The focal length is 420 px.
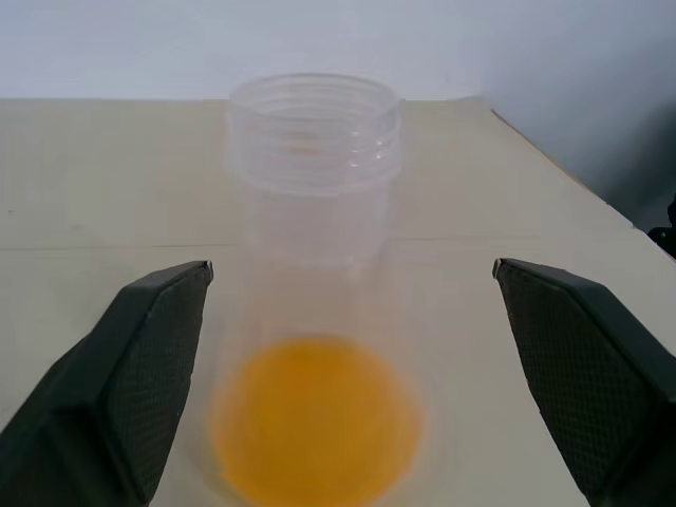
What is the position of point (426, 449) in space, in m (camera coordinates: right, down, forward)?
(0.042, 0.088, 0.185)

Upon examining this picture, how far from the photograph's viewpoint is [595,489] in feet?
0.218

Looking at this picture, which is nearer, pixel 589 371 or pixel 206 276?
pixel 589 371

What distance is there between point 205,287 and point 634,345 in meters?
0.084

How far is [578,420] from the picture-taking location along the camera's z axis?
2.75 inches

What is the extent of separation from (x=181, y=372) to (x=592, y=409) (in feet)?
0.235

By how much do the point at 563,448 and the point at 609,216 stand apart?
37.0 cm

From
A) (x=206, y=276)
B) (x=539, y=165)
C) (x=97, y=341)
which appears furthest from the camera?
(x=539, y=165)

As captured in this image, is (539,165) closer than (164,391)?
No

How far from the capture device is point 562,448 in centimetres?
7.4

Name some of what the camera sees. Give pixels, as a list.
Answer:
- clear threaded-mouth container [314,138]

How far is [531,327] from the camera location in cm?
8.5

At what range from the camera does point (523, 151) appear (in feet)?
1.617

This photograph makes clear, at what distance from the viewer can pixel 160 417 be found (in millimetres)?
69

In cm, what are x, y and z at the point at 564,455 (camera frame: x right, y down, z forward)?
(4.1, 3.6, 7.3)

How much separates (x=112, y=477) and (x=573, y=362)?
0.248 feet

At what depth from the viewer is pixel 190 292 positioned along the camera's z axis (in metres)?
0.087

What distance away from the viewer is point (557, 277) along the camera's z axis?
0.080 metres
